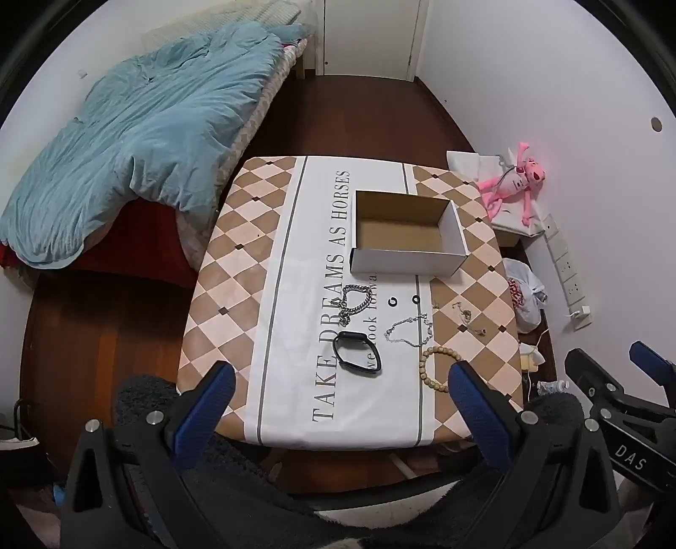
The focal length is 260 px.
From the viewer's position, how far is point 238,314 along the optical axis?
0.38 metres

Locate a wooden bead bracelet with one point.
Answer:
(435, 368)

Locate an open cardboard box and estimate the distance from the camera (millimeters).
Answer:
(405, 232), 459 millimeters

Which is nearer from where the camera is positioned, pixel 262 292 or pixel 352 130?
pixel 262 292

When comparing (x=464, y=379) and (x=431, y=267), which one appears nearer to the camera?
(x=464, y=379)

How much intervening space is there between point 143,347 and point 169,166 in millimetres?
729

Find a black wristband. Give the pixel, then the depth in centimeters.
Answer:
(357, 351), 36.6 centimeters

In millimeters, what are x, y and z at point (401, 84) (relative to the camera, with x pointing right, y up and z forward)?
(576, 1877, 1816)

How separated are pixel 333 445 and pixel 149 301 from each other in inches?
36.92

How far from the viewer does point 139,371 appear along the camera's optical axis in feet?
2.35

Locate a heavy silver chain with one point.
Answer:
[355,302]

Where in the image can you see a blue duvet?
[140, 139]

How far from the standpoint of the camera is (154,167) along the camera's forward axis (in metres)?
0.37

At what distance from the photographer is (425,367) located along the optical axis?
35.8 cm

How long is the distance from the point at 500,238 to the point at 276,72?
4.049ft

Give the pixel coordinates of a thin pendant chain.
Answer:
(467, 317)

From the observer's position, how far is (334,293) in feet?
1.33

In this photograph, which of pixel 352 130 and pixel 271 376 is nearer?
pixel 271 376

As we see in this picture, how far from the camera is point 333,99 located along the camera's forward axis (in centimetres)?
156.9

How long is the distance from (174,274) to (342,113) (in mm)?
1488

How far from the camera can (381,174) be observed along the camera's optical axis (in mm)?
532

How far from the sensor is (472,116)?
45.01 inches

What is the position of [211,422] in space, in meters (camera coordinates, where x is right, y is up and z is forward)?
(-0.048, -0.051, 0.079)
